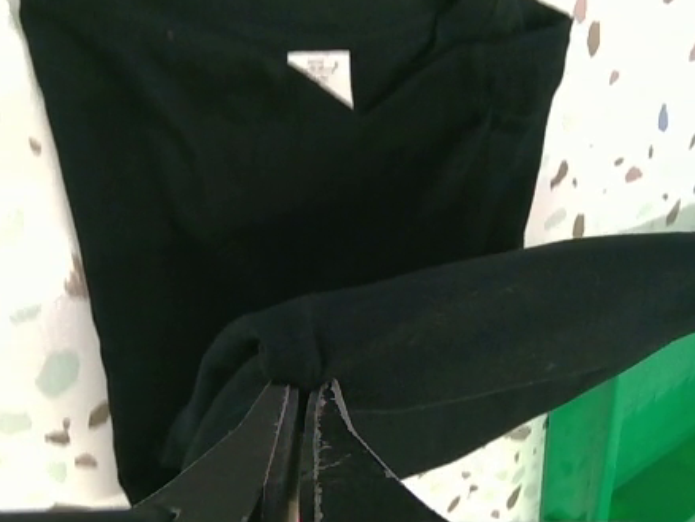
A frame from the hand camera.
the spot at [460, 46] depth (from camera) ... 12.1 inches
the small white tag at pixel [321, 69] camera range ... 10.8 inches
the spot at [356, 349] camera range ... 6.0 inches
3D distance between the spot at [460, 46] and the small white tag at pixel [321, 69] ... 3.1 inches
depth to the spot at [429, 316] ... 6.7 inches
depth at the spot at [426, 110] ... 12.1 inches
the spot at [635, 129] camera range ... 16.5 inches
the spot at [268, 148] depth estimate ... 10.6 inches
